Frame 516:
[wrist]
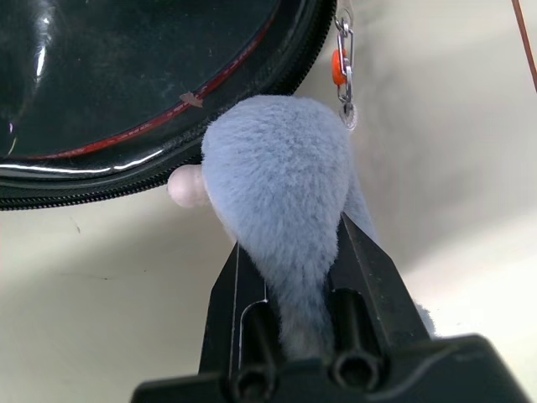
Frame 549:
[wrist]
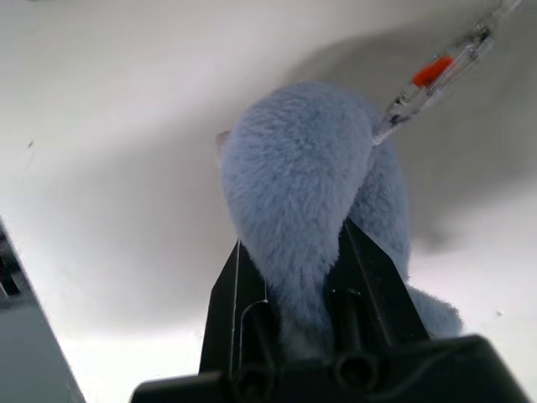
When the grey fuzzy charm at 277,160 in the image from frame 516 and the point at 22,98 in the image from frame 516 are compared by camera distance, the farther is the point at 22,98 in the image from frame 516.
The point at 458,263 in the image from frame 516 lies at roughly 145 millimeters from the camera.
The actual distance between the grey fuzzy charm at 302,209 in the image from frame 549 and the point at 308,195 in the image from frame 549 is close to 3 millimeters.
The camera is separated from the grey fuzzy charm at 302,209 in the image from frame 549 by 65 millimeters.
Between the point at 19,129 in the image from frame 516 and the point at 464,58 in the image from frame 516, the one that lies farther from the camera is the point at 464,58 in the image from frame 516.
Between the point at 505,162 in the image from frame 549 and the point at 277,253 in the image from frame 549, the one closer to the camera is the point at 277,253 in the image from frame 549.
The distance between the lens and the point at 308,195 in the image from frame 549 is 66 millimeters.
